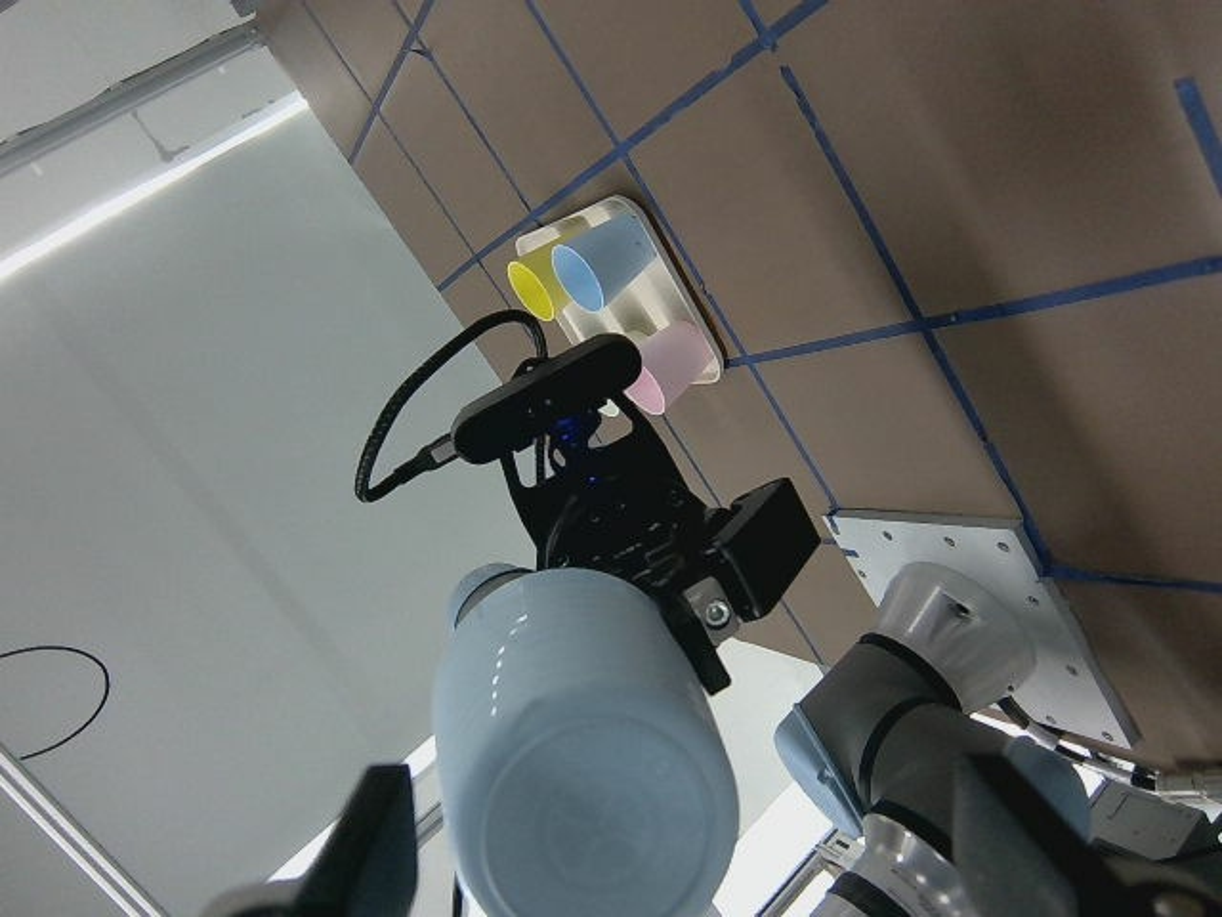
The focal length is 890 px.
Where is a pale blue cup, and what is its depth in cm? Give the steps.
Location: (600, 258)
Edge pixels: (563, 285), (649, 240)
Size in the image = sqrt((649 - 563)^2 + (285 - 240)^2) = 97 px
Actual size: about 10.2 cm
Depth = focal length * actual size / size in the image = 890 * 10.2 / 97 = 93.6 cm
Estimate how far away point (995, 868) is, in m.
0.130
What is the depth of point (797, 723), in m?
0.793
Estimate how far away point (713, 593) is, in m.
0.280
